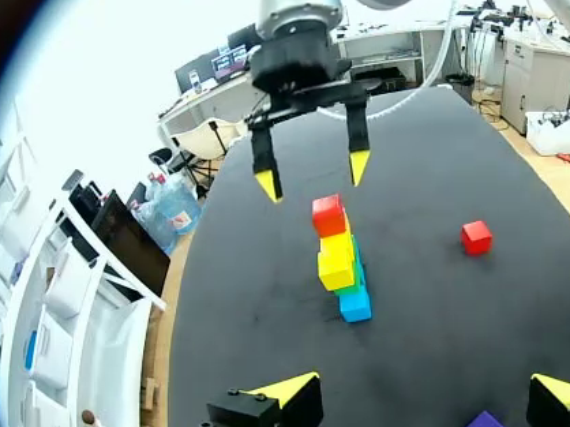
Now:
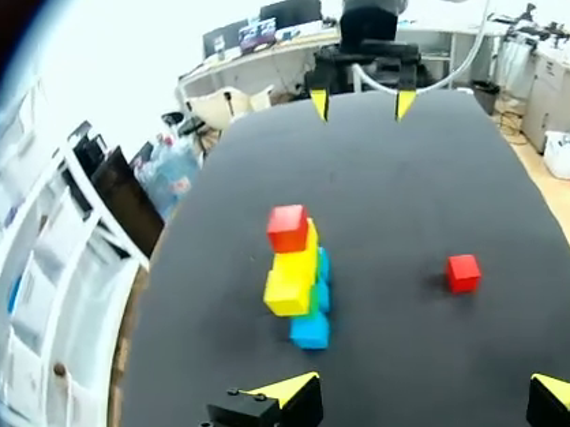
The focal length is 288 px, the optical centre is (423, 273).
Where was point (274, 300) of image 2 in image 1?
[328, 274]
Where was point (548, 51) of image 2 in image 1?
[515, 35]
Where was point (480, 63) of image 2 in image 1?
[451, 57]
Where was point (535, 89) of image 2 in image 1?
[507, 74]
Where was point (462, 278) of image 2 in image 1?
[477, 240]
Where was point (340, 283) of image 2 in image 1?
[371, 262]
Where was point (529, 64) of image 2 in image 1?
[498, 51]
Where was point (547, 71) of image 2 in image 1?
[516, 55]
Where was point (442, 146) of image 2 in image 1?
[435, 138]
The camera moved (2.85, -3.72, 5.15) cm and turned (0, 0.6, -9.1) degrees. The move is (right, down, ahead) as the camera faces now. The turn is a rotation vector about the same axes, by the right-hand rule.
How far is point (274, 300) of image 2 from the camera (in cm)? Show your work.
In image 1: (328, 274)
Lens distortion: too large to triangulate
Depth by eye ≈ 21.6 cm
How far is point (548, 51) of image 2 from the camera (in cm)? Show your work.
In image 1: (515, 35)
Lens distortion: too large to triangulate
Depth by eye ≈ 142.1 cm
